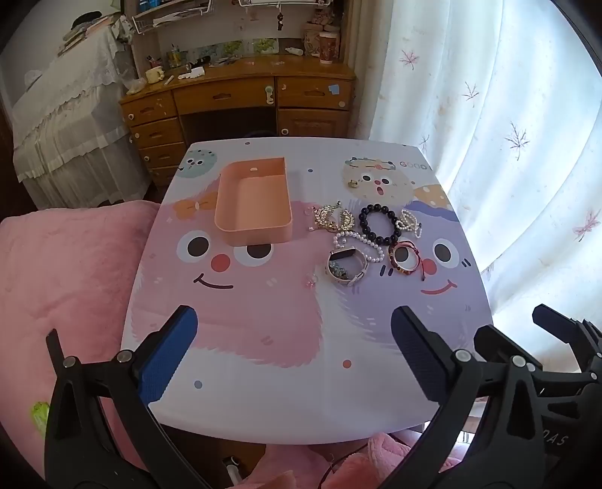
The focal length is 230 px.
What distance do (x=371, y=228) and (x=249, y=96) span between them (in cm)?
85.9

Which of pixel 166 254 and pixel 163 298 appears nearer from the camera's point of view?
pixel 163 298

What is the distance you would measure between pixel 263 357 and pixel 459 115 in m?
0.637

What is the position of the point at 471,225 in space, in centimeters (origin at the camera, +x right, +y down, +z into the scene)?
(39.6, -2.3, 40.9)

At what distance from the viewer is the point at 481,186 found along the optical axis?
13.91 inches

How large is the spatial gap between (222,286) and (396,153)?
55.2 cm

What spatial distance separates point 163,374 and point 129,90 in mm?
1379

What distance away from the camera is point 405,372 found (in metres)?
0.275

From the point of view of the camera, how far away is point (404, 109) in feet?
1.974

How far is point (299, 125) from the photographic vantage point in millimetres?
1037

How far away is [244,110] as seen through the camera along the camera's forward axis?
0.998 m

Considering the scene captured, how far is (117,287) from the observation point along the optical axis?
49.8 cm

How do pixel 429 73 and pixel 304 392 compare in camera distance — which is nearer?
pixel 304 392

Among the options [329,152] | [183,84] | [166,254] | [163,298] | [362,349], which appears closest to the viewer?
[362,349]

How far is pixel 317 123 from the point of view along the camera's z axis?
102.7 cm

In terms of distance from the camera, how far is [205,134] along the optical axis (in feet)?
3.833

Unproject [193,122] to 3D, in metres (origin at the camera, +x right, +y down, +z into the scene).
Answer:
(-0.552, -0.619, 1.064)

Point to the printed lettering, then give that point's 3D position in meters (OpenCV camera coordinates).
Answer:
(414, 164), at (0.323, -0.193, 0.548)
